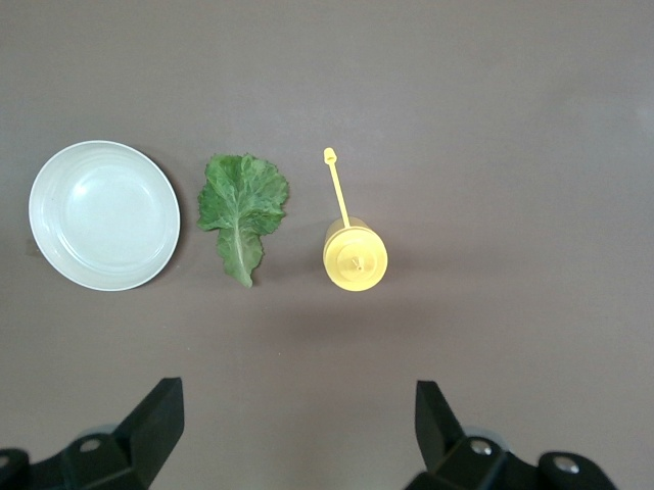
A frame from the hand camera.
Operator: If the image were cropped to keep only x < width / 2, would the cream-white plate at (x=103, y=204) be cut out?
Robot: no
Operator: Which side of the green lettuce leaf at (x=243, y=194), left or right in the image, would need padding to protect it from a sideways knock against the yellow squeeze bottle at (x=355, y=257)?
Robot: right
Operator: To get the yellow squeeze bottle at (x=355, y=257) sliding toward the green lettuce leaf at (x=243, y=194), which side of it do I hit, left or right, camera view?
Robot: right
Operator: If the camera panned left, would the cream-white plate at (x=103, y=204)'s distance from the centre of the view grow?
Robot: no
